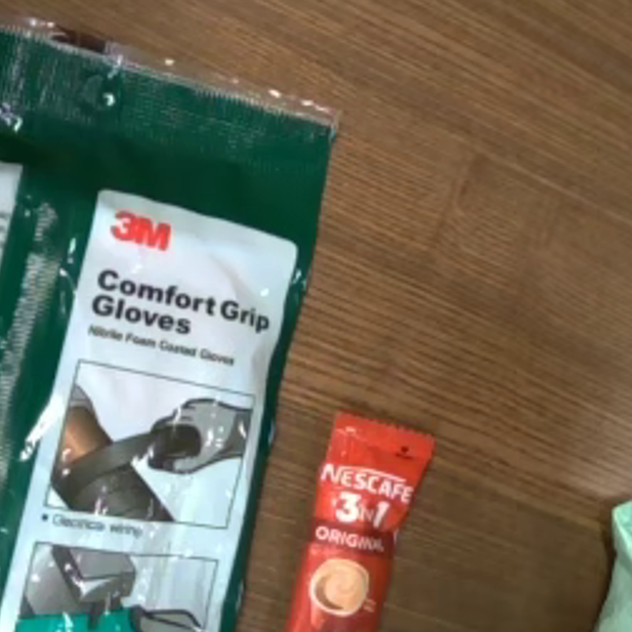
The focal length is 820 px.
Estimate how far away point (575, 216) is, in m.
0.287
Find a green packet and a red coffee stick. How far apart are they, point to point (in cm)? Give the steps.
Green packet: pixel (36, 262), depth ~ 21.2 cm
Red coffee stick: pixel (374, 460), depth ~ 24.7 cm
Difference in the image plane ~ 10.6 cm
Depth difference = 24.7 - 21.2 = 3.5 cm
Distance = sqrt(difference in the image plane**2 + depth difference**2) = sqrt(10.6**2 + 3.5**2) = 11.2 cm
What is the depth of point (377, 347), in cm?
26.0
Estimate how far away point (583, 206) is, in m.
0.288
